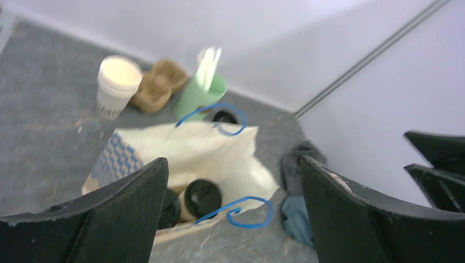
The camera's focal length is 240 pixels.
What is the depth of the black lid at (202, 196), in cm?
53.2
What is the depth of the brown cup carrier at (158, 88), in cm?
68.6
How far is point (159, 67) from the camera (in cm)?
73.0
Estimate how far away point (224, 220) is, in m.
0.653
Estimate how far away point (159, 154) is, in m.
0.401
